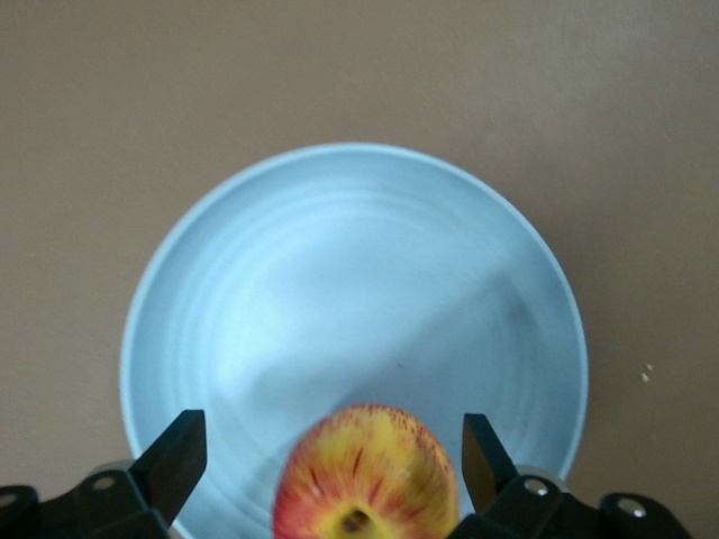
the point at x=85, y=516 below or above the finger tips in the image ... Below
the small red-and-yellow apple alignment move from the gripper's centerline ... Right: 1.2 centimeters, down: 0.6 centimeters
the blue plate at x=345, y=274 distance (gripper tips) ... 7.6 centimeters
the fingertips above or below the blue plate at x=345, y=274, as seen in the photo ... Below
